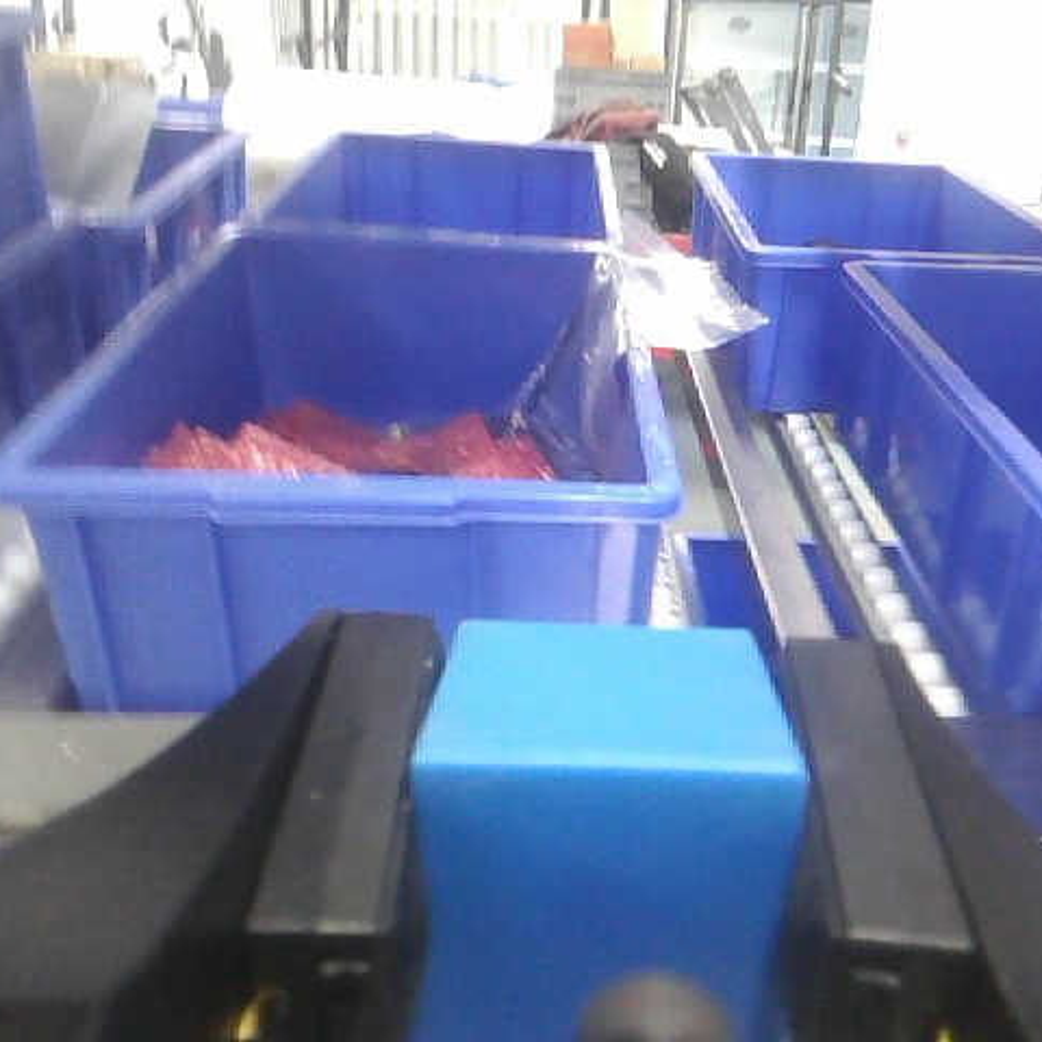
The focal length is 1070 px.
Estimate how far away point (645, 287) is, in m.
0.82
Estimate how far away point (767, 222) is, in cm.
141.5
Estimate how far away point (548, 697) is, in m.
0.10
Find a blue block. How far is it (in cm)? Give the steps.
Pixel: (613, 782)
Edges: (420, 831), (799, 831)
Span in the image = 799 - 420 = 379 px
Real span ~ 3.3 cm
Distance from the camera = focal length * real span / span in the image = 1070 * 3.3 / 379 = 9.3 cm
